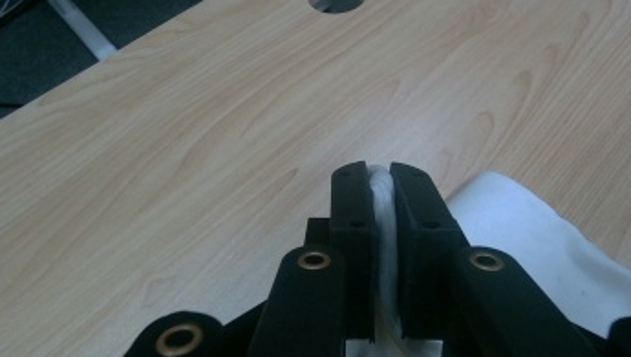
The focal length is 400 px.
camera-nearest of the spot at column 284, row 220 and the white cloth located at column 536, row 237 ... the white cloth located at column 536, row 237
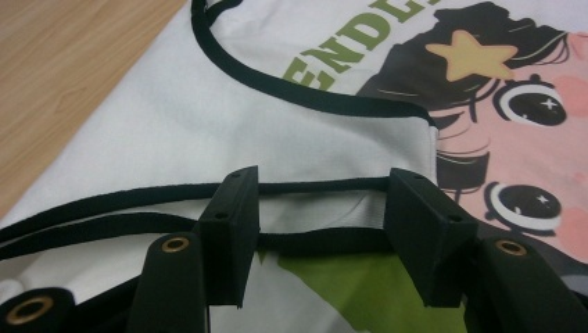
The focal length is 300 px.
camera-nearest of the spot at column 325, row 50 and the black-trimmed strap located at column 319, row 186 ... the black-trimmed strap located at column 319, row 186
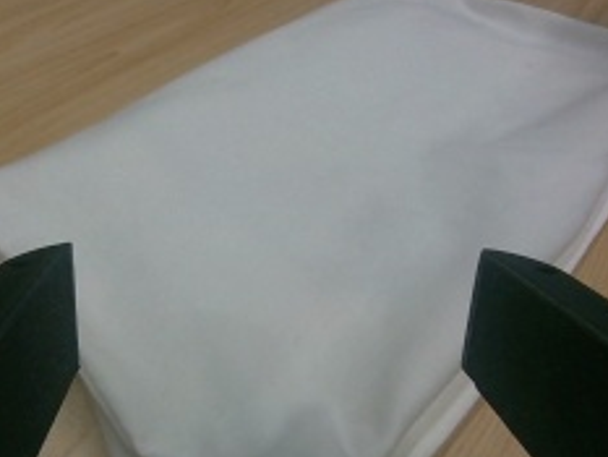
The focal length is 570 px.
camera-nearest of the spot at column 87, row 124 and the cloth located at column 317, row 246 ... the cloth located at column 317, row 246
